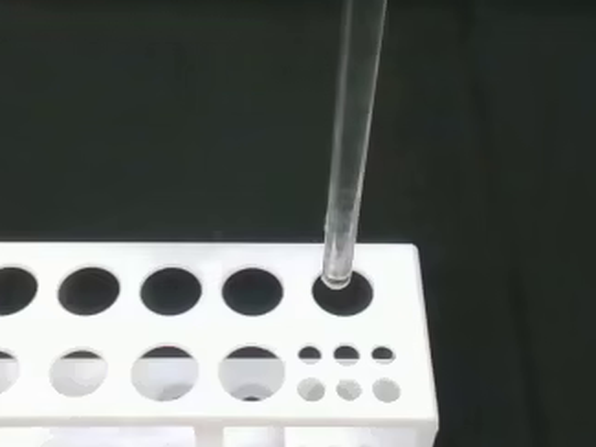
- depth of the point at column 88, row 63 relative to the white test tube rack located at column 103, row 381, how much more
Report lengths in cm.
- approx. 20.6 centimetres
- How long would a straight line from the point at column 439, row 127 to the white test tube rack located at column 103, row 381 be in cm?
- approx. 25.9 centimetres
- What is the depth value of the point at column 439, row 127 in cm?
- approx. 57.7 centimetres
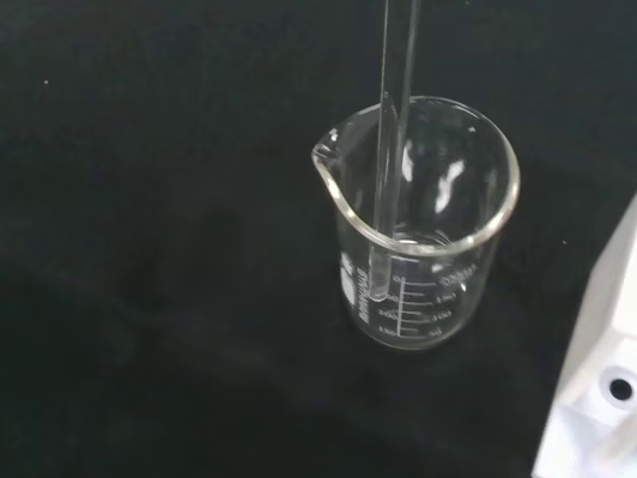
- How long would a straight line from the point at column 86, row 413 to the point at column 414, row 90 be in cm?
- approx. 23.9 centimetres
- What is the depth value of the point at column 193, row 439 in cm?
- approx. 31.5 centimetres
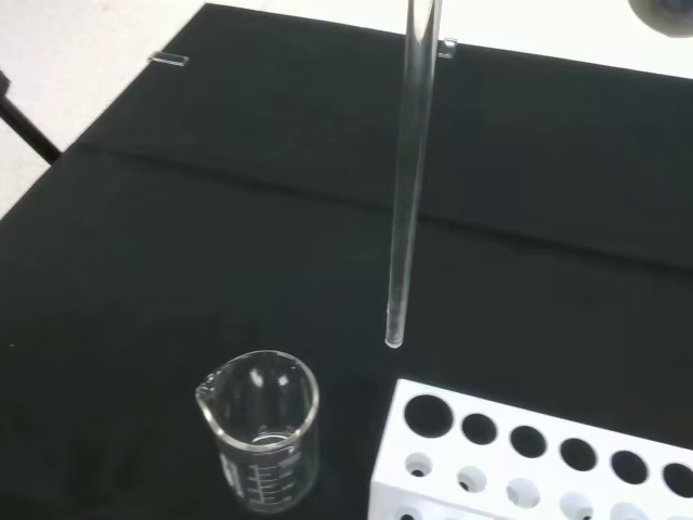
- How long would a straight line from the point at column 199, row 321 to the point at column 454, row 364 be in cm?
- approx. 21.5 centimetres
- What is the depth value of the point at column 610, row 333 in cm?
- approx. 56.1 centimetres
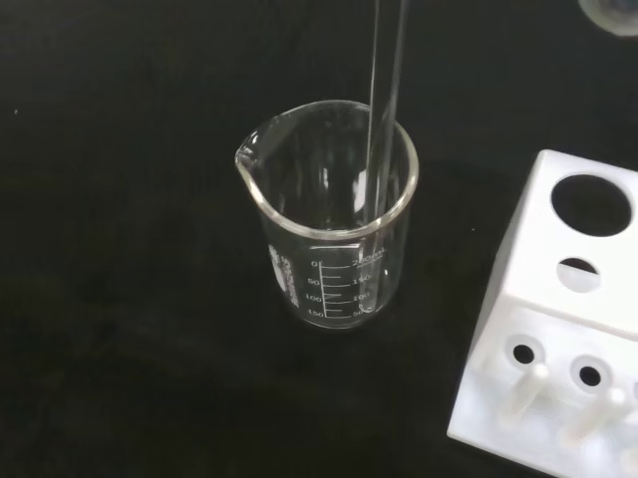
- How long would a straight line from the point at column 27, row 116 to the point at column 330, row 66 be in cm?
- approx. 19.8 centimetres
- What is the depth value of the point at column 55, row 446 in cm?
- approx. 28.4 centimetres
